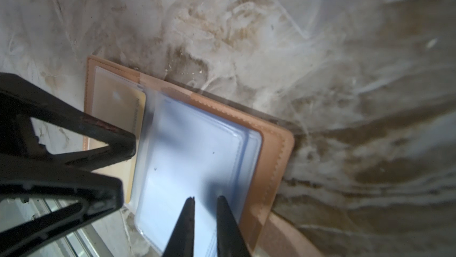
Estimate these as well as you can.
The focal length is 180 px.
To reach the gold credit card at pixel (122, 112), the blue credit card at pixel (197, 157) would have to move horizontally in the image, toward the left.
the depth move for the gold credit card at pixel (122, 112) to reach the card holder at pixel (272, 167), relative to the camera, is closer
For the card holder at pixel (272, 167) versus the gold credit card at pixel (122, 112) in the camera frame, the vertical direction is down.
